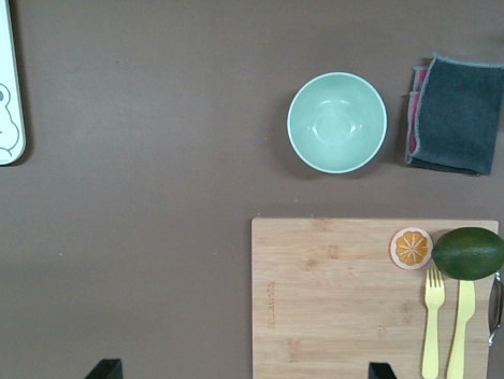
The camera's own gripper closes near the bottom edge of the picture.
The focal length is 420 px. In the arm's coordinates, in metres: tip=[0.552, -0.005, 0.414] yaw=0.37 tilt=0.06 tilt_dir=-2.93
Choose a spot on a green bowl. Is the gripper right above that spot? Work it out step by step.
Green bowl: pixel (336, 113)
Going straight down, the gripper lands at: (283, 232)
Gap right in the image ≈ 0.070 m
Gap up in the image ≈ 0.155 m
Image right, in the arm's axes = (cos(yaw), sin(yaw)) = (cos(0.37), sin(0.37)) = (0.932, 0.362)
Image up, in the arm's axes = (-sin(yaw), cos(yaw)) = (-0.362, 0.932)
Move = gap right × image right + gap up × image up = 0.070 × (0.932, 0.362) + 0.155 × (-0.362, 0.932) = (0.009, 0.170) m
New position = tip + move = (0.552, -0.005) + (0.009, 0.170) = (0.561, 0.165) m
Distance to move = √(0.009² + 0.170²) = 0.170 m
Lined up (within 0.02 m)? 0.170 ≥ 0.02, so no
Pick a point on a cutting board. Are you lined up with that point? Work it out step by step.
Cutting board: pixel (336, 309)
Going straight down, the gripper lands at: (283, 232)
Gap right in the image ≈ 0.073 m
Gap up in the image ≈ -0.108 m
Image right, in the arm's axes = (cos(yaw), sin(yaw)) = (cos(0.37), sin(0.37)) = (0.932, 0.362)
Image up, in the arm's axes = (-sin(yaw), cos(yaw)) = (-0.362, 0.932)
Move = gap right × image right + gap up × image up = 0.073 × (0.932, 0.362) + (-0.108) × (-0.362, 0.932) = (0.107, -0.074) m
New position = tip + move = (0.552, -0.005) + (0.107, -0.074) = (0.659, -0.079) m
Distance to move = √(0.107² + (-0.074)²) = 0.130 m
Lined up (within 0.02 m)? 0.130 ≥ 0.02, so no
